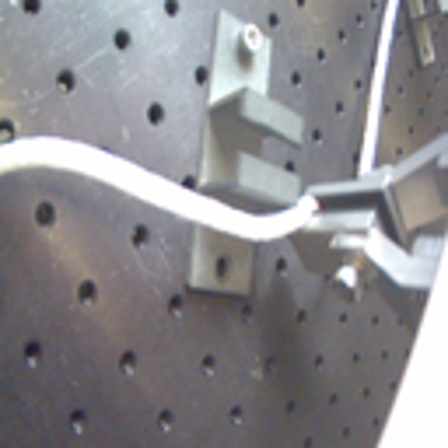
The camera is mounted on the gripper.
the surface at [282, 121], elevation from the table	28 mm
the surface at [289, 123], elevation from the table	28 mm
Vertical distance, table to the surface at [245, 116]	27 mm
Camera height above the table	121 mm
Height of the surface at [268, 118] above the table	28 mm
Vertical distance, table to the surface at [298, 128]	28 mm
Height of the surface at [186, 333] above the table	0 mm
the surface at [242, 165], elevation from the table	28 mm
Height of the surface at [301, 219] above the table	32 mm
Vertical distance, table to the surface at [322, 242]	39 mm
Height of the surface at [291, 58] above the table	0 mm
